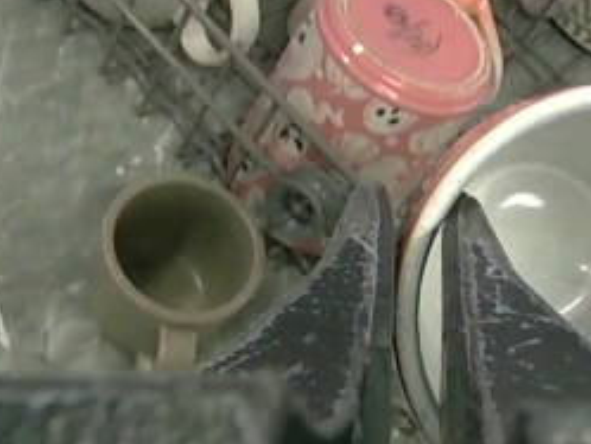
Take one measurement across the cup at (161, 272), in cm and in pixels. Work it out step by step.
Physical size: about 7.4 cm
Edges: (105, 336), (230, 196)
Size in pixels = sqrt((230 - 105)^2 + (336 - 196)^2) = 188 px
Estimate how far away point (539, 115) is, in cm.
13.6
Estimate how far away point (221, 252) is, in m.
0.401
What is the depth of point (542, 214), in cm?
18.0
